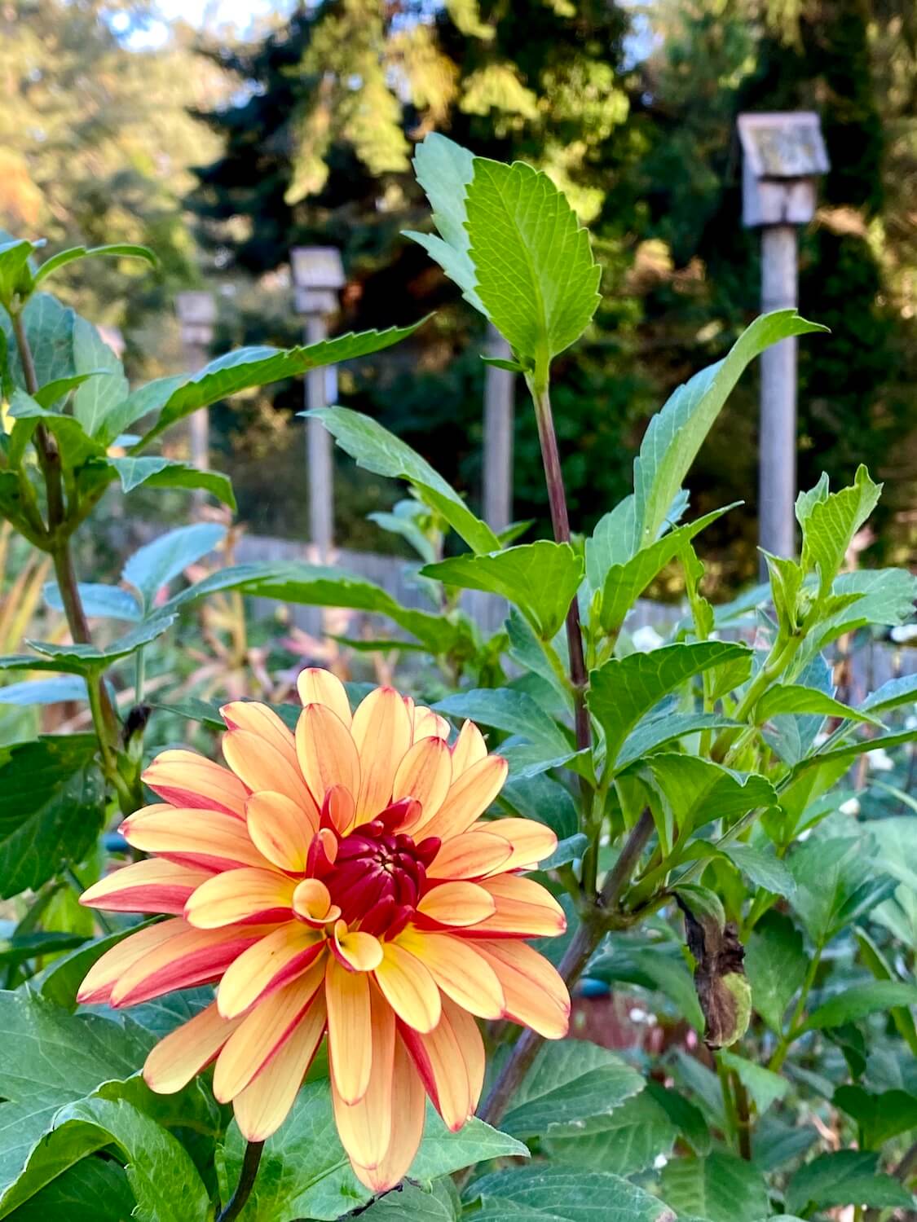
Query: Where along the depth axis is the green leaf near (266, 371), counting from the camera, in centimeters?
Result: The camera is 40.9 cm from the green leaf near (266, 371).
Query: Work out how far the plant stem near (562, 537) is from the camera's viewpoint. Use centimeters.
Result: Depth: 39.1 cm.
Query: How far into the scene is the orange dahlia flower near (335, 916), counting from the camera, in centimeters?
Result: Close to 34.5 cm.
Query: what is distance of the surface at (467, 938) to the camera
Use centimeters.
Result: About 34.8 cm.
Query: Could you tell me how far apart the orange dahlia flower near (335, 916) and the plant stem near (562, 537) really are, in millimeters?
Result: Roughly 122 mm.
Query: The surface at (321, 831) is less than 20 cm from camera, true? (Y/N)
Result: N
